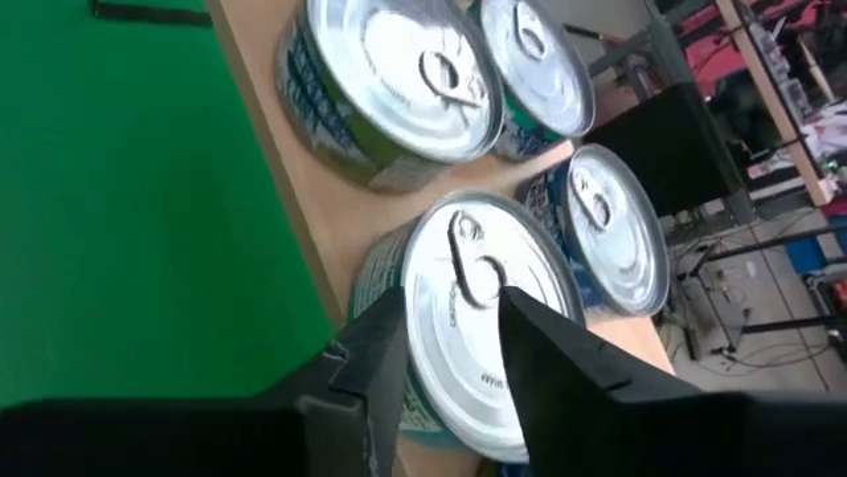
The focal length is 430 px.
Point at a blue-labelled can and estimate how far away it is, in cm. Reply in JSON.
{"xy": [586, 199], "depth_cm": 19.6}
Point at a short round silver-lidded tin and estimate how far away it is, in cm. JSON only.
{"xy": [539, 64], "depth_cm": 21.0}
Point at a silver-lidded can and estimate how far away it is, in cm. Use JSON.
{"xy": [389, 86], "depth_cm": 13.9}
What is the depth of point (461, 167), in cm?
19.8
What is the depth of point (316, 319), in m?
0.29
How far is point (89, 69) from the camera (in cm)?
25.1
